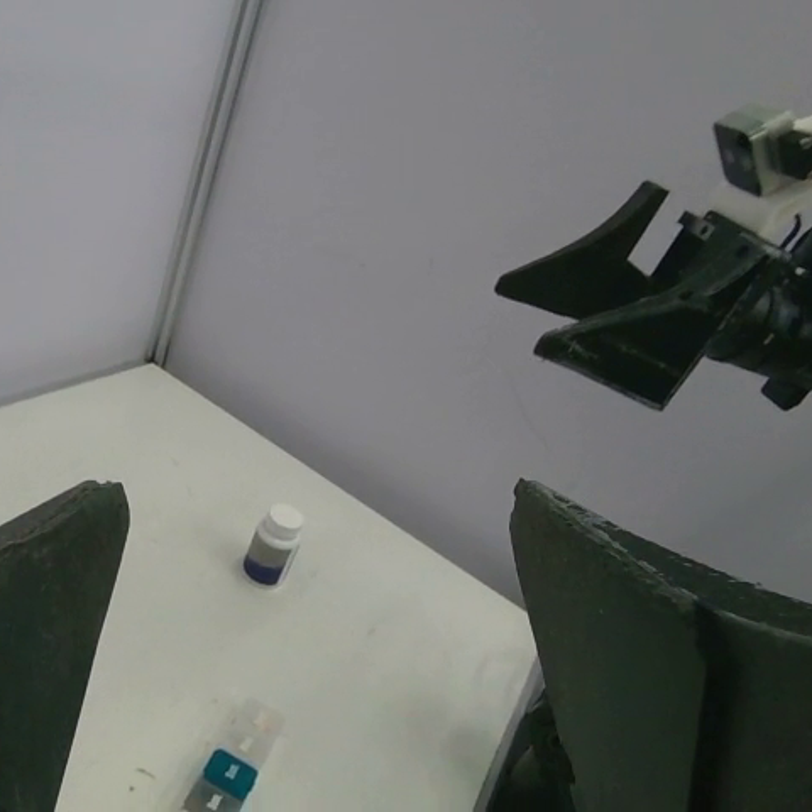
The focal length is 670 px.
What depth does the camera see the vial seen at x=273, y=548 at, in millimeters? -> 701 millimeters
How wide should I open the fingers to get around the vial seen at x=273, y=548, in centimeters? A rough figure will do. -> 5 centimeters
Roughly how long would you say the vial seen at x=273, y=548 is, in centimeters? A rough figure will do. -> 9 centimeters
